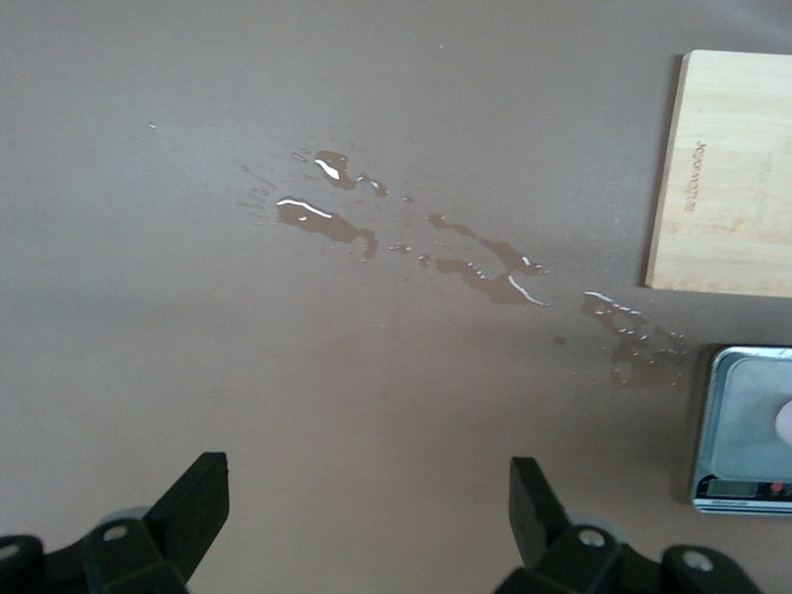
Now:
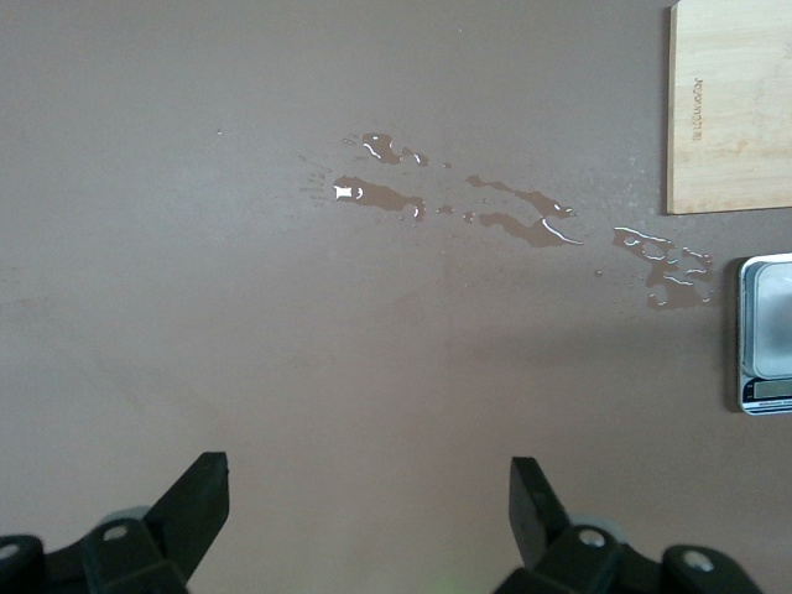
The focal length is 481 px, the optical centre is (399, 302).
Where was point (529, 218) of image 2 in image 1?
[492, 270]
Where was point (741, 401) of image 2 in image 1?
[693, 497]
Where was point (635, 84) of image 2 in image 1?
[631, 137]
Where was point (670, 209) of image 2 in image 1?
[648, 282]
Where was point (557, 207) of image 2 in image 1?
[525, 261]
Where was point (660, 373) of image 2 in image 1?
[612, 454]
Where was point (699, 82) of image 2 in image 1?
[702, 146]
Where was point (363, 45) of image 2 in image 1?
[327, 48]
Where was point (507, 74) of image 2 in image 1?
[489, 106]
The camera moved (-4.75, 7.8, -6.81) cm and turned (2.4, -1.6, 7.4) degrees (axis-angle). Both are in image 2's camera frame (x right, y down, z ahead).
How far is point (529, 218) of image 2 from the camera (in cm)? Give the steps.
Match in image 1: (492, 270)
Lens distortion: small
Without the rotation = (492, 270) rotated by (-2.4, 1.6, -7.4) degrees = (502, 277)
Disparity in y = 277 − 218 = 59 px
Pixels from centre = 277 − 302 = -25 px
Depth = (focal length × move down − pixels from centre × move ahead) ÷ disparity = (481 × 7.8 − (-25) × (-6.81)) ÷ 59 = (3751.8 − 170.25) ÷ 59 = 3581.55 ÷ 59 = 60.7 cm
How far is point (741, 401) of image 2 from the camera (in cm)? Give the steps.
Match in image 1: (693, 497)
Lens distortion: small
Without the rotation = (693, 497) rotated by (-2.4, 1.6, -7.4) degrees = (742, 483)
Disparity in y = 483 − 401 = 82 px
Pixels from centre = 483 − 302 = 181 px
Depth = (focal length × move down − pixels from centre × move ahead) ÷ disparity = (481 × 7.8 − 181 × (-6.81)) ÷ 82 = (3751.8 − (-1232.61)) ÷ 82 = 4984.41 ÷ 82 = 60.8 cm
